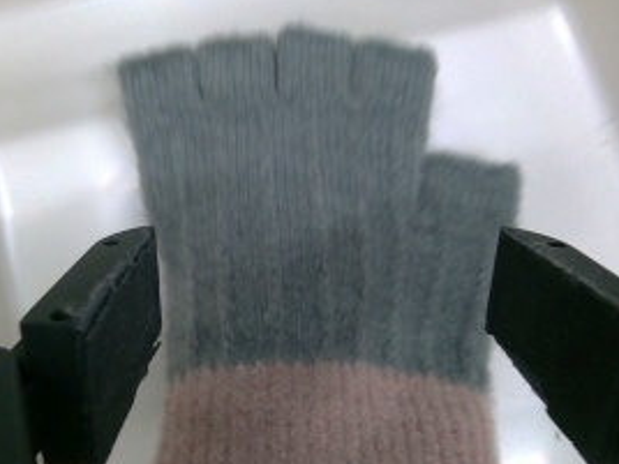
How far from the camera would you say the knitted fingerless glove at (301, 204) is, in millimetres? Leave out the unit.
167
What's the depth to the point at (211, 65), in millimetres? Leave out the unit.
173
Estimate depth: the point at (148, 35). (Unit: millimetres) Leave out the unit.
175
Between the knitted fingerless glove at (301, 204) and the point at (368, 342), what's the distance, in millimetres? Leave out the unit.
50
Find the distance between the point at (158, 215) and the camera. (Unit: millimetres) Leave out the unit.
163
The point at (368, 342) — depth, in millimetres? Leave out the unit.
162
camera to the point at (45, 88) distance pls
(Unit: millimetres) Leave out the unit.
169
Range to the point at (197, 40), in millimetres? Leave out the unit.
176
